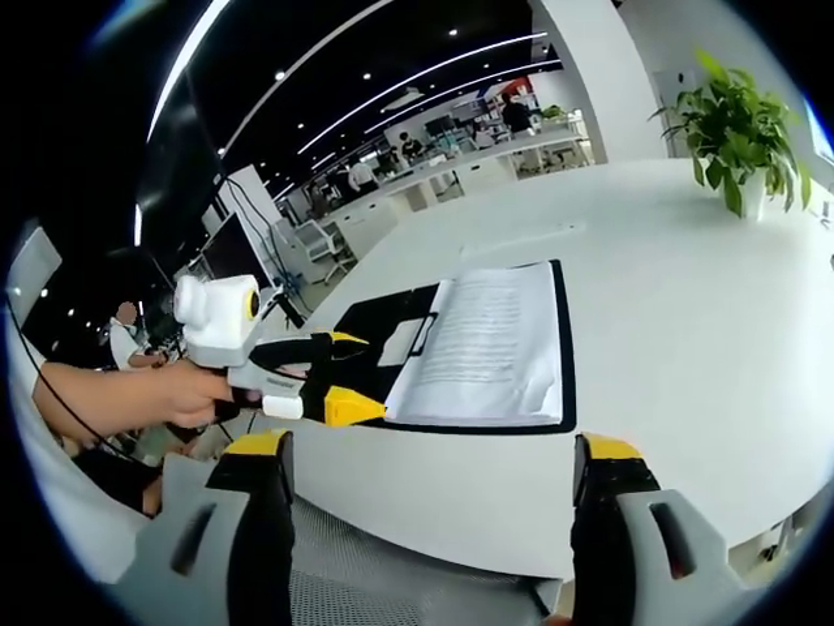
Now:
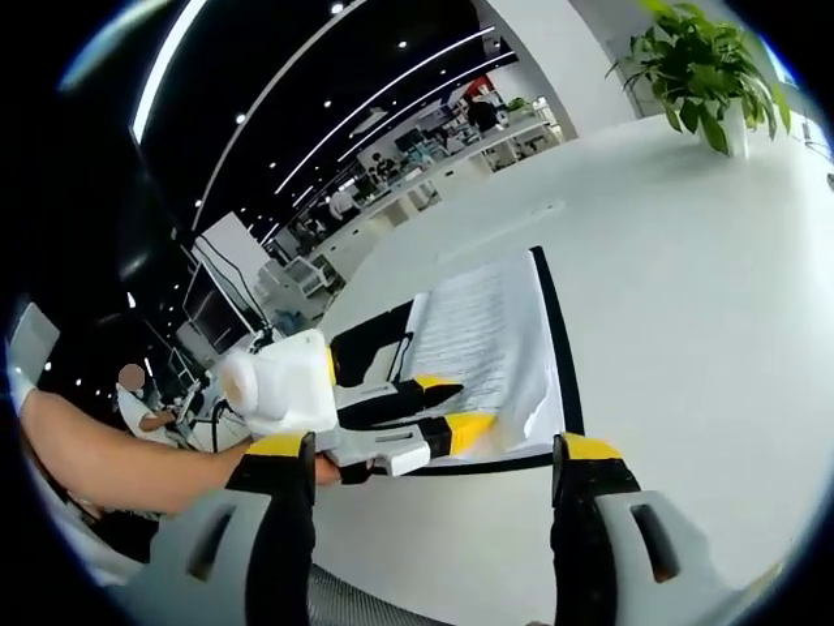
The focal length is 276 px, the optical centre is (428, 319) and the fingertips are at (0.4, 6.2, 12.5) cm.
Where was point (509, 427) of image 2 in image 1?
[520, 400]
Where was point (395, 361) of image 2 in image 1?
[419, 335]
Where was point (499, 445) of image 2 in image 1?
[509, 413]
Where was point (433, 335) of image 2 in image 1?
[454, 317]
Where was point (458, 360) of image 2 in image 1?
[476, 341]
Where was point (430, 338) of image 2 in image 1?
[452, 319]
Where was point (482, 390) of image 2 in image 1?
[497, 367]
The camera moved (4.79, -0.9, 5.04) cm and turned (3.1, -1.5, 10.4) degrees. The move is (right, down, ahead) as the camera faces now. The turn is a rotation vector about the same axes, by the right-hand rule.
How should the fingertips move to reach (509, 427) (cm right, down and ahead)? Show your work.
Match in image 1: (520, 400)
Lens distortion: too large to triangulate
Estimated depth ≈ 20.1 cm
Right of the camera ≈ 6.5 cm
Down from the camera ≈ 8.7 cm
From the fingertips = (right, down, depth) − fingertips = (6.5, 8.7, 20.1) − (0.4, 6.2, 12.5) = (6.1, 2.5, 7.6) cm
Between the fingers? no
